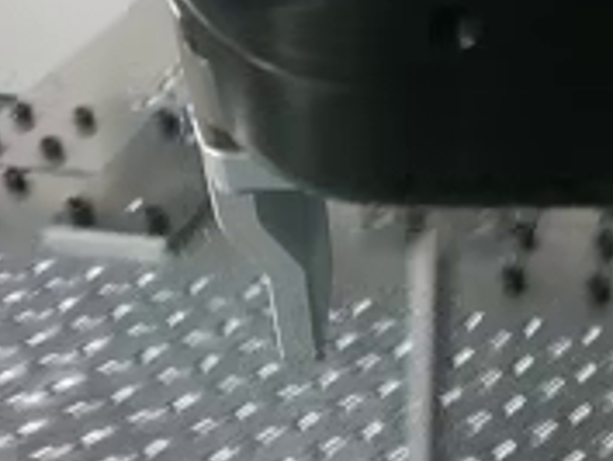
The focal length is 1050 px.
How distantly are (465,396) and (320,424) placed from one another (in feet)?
0.150

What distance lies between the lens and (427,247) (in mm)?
204

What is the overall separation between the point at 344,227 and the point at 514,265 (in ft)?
0.229

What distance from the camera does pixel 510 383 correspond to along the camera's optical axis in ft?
1.063

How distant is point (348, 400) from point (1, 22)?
67.26 inches

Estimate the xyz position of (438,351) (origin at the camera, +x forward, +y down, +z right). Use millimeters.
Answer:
(221, 26, 28)

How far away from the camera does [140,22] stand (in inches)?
23.84

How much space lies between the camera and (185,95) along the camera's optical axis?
0.518m

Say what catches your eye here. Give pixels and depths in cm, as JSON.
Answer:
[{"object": "post", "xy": [427, 428], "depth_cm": 23.1}]

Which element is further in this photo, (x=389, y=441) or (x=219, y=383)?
(x=219, y=383)

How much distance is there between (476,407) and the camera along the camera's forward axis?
1.037 feet

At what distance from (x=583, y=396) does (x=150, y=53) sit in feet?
1.089

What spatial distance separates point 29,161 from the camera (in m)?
0.473

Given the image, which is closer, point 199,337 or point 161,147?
point 199,337

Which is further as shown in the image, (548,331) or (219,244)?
(219,244)

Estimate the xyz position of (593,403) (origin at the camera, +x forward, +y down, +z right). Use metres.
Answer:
(0.312, 0.053, 0.088)

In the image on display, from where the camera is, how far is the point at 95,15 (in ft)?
6.039

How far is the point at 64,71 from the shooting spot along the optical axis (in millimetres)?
551
